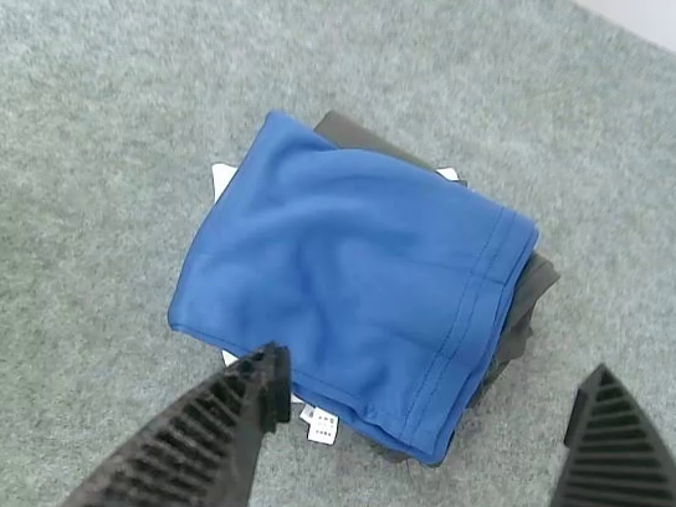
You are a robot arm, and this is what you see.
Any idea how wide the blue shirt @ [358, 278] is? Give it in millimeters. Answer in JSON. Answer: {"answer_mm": 163}
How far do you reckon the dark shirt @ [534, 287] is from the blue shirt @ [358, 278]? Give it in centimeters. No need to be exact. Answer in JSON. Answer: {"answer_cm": 10}
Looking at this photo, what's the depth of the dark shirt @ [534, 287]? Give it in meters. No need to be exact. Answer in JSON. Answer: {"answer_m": 0.31}
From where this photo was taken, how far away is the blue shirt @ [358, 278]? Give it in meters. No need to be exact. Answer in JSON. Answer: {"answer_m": 0.29}
